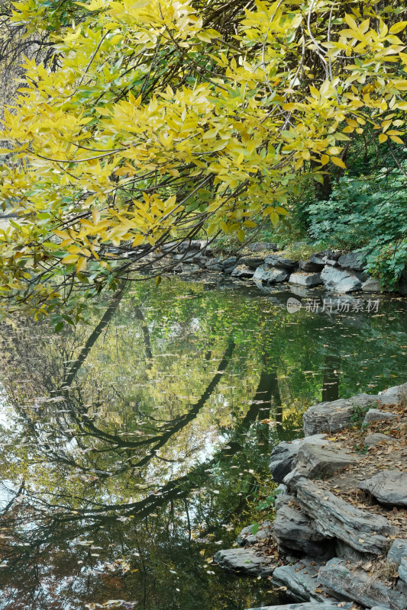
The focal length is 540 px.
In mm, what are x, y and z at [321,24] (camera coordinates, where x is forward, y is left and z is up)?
(3951, -864, 2048)

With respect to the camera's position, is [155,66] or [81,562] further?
[81,562]

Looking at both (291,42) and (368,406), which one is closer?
(291,42)

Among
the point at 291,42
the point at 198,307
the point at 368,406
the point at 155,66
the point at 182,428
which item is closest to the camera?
the point at 291,42

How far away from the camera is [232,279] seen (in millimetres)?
17000

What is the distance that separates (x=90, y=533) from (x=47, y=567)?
0.46 meters

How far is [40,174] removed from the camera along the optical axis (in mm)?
2121

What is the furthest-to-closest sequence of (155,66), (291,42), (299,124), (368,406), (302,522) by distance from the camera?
(368,406) > (302,522) > (155,66) > (291,42) > (299,124)

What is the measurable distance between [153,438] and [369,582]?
3418mm

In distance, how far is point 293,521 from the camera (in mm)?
3732

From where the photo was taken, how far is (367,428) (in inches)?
175

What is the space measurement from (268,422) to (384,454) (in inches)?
94.1

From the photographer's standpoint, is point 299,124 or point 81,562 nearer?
point 299,124

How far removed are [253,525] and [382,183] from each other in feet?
30.4

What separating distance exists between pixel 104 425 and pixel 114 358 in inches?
117

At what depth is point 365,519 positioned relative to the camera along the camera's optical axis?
3.26 meters

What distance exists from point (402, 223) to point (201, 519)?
8.60 metres

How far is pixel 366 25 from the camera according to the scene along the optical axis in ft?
6.15

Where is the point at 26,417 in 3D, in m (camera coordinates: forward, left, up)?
(6.79, 2.22, -1.41)

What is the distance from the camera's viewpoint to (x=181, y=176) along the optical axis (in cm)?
253

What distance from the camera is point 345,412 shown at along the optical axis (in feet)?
15.8

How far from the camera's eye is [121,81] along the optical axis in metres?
2.63

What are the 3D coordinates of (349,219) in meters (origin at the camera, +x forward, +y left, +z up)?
(12.70, -3.42, 2.01)
